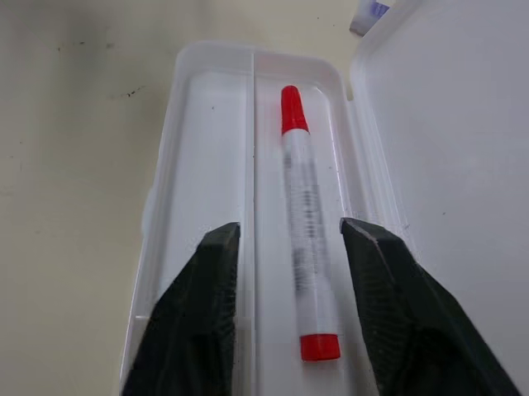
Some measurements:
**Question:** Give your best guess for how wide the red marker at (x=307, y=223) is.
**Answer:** 1.4 centimetres or so.

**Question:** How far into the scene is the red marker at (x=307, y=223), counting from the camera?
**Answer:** That's 13.0 centimetres.

